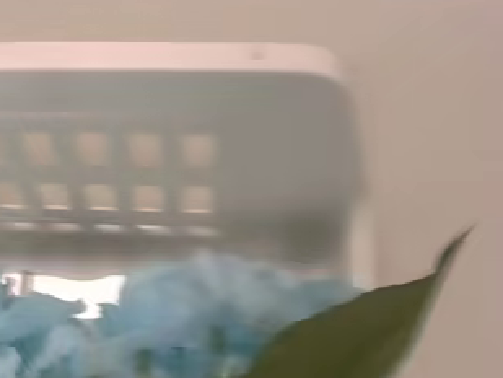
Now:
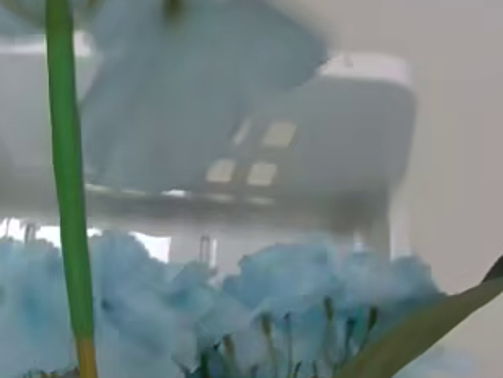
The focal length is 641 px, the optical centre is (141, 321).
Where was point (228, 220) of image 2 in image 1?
[165, 255]
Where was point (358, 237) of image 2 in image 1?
[321, 267]
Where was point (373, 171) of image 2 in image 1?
[324, 189]
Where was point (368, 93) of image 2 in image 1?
[286, 90]
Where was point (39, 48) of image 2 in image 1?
out of view
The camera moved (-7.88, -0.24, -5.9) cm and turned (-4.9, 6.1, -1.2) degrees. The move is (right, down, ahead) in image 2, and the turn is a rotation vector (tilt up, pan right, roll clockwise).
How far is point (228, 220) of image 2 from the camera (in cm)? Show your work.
Same point in image 1: (165, 255)
Lens distortion: small
Without the rotation = (165, 255) rotated by (4.9, -6.1, 1.2) degrees = (98, 199)
Disparity in x = 98 − 228 = -130 px
Pixels from centre = 98 − 141 = -43 px
Depth = (focal length × move right − pixels from centre × move ahead) / disparity = (641 × (-7.88) − (-43) × (-5.9)) / (-130) = (-5051.08 − 253.7) / (-130) = -5304.78 / (-130) = 40.8 cm
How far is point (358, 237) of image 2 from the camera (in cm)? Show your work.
Same point in image 1: (321, 267)
Lens distortion: small
Without the rotation = (321, 267) rotated by (4.9, -6.1, 1.2) degrees = (252, 216)
Disparity in x = 252 − 358 = -106 px
Pixels from centre = 252 − 141 = 111 px
Depth = (focal length × move right − pixels from centre × move ahead) / disparity = (641 × (-7.88) − 111 × (-5.9)) / (-106) = (-5051.08 − (-654.9)) / (-106) = -4396.18 / (-106) = 41.5 cm
